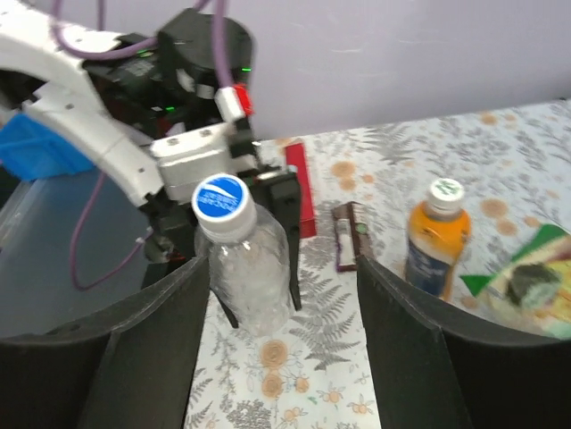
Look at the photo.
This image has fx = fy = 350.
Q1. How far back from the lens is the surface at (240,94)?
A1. The surface at (240,94) is at a depth of 20.1 cm.

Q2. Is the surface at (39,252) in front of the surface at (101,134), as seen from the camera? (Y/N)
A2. N

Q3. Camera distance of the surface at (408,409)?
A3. From where the picture was taken, the surface at (408,409) is about 8.7 cm away.

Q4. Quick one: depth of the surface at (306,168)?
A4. The distance between the lens and the surface at (306,168) is 63.2 cm.

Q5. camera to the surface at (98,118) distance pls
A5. The camera sees the surface at (98,118) at a depth of 46.6 cm.

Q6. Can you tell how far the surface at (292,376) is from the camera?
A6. The camera sees the surface at (292,376) at a depth of 46.4 cm.

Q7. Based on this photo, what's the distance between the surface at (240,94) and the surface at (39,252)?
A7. The distance from the surface at (240,94) to the surface at (39,252) is 72.5 cm.

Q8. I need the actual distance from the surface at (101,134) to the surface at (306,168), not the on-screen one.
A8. Measured in 3D, the distance from the surface at (101,134) to the surface at (306,168) is 33.0 cm.

